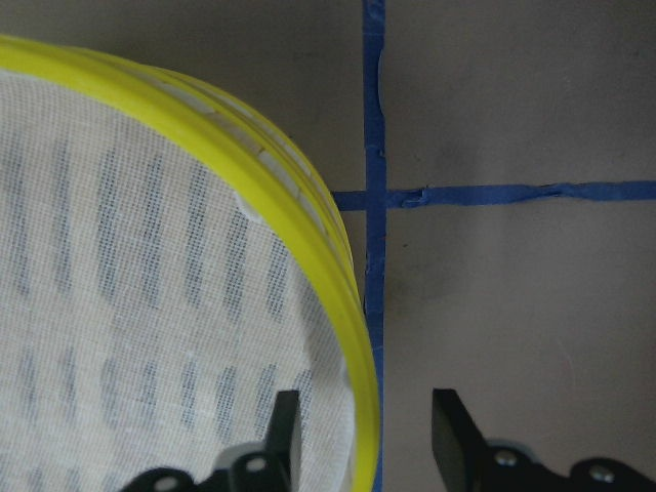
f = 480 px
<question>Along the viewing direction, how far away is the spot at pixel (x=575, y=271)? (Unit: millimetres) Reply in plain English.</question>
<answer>252 mm.</answer>
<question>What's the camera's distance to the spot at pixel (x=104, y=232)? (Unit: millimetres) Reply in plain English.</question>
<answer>That's 167 mm.</answer>
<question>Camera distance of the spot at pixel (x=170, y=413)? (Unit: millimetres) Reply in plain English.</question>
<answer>It's 182 mm away.</answer>
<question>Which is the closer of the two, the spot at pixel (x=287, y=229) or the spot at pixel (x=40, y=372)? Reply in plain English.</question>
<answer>The spot at pixel (x=287, y=229), it seems.</answer>
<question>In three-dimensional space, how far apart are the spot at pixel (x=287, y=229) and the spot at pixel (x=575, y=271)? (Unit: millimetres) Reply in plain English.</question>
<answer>I'd say 184 mm.</answer>
